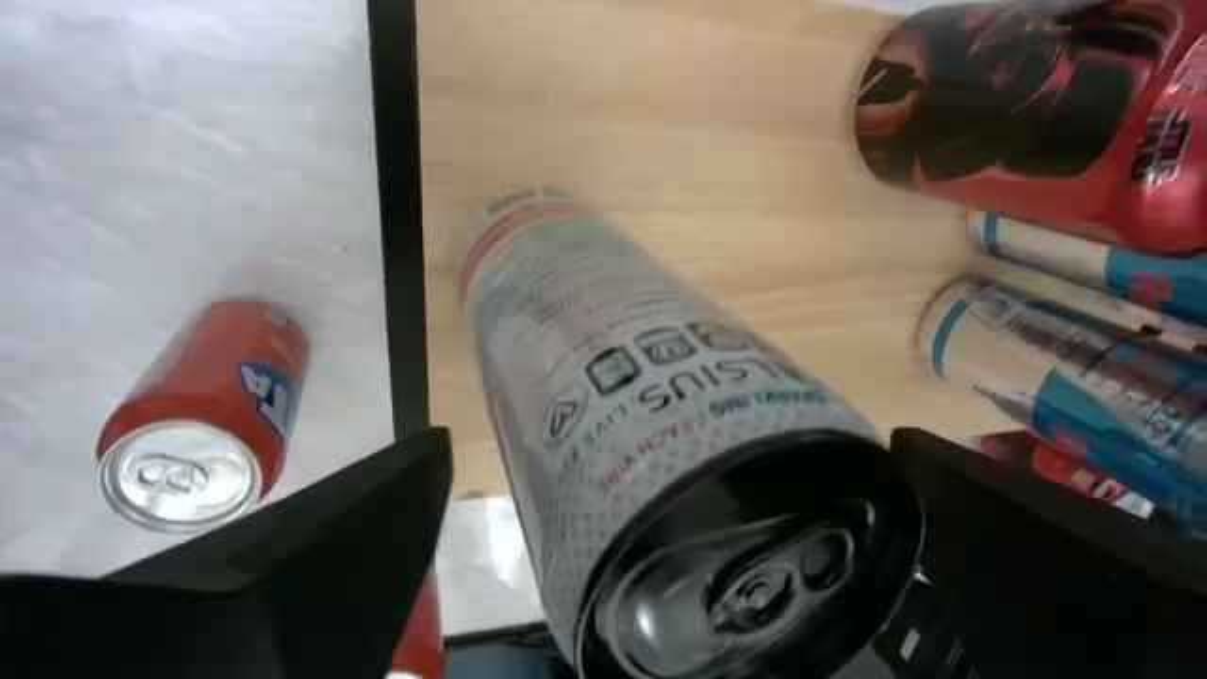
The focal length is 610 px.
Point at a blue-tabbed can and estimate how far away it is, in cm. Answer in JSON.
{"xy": [1100, 387], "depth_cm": 21.1}
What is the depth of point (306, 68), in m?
0.293
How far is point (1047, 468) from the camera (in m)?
0.517
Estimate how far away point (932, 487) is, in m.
0.093
